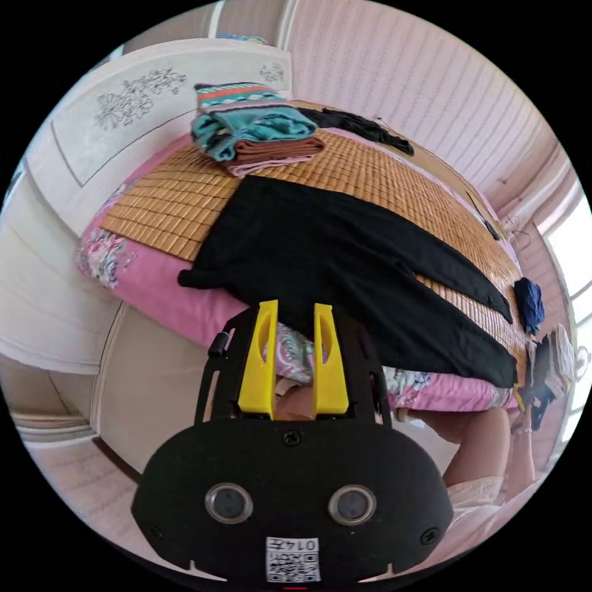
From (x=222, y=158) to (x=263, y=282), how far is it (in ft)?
1.098

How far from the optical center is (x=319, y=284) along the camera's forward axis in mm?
302

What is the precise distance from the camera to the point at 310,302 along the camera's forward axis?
288 mm

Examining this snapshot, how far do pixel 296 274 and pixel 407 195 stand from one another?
0.580 metres

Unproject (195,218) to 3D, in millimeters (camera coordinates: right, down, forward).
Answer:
(-227, -185, 320)

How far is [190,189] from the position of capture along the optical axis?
35.2 cm

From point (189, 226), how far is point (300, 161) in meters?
0.400

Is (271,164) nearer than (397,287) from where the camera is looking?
No

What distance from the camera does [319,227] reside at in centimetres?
34.5

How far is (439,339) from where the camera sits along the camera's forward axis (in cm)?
30.0

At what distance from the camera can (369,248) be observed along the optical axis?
0.348m

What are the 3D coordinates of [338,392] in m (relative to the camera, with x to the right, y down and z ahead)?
(0.017, 0.038, 0.066)

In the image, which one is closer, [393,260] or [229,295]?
[229,295]

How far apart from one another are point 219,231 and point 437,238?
610 millimetres

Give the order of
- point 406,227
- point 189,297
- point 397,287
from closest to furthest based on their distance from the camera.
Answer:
1. point 189,297
2. point 397,287
3. point 406,227

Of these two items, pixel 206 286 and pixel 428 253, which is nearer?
pixel 206 286

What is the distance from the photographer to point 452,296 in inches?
14.11

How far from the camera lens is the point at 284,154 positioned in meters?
0.395

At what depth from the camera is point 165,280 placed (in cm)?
27.3

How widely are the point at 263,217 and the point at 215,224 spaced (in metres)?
0.102

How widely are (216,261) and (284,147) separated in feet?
1.237

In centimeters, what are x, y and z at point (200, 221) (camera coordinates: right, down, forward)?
(-21.1, -17.4, 31.9)

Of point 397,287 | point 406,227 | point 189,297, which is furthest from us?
point 406,227
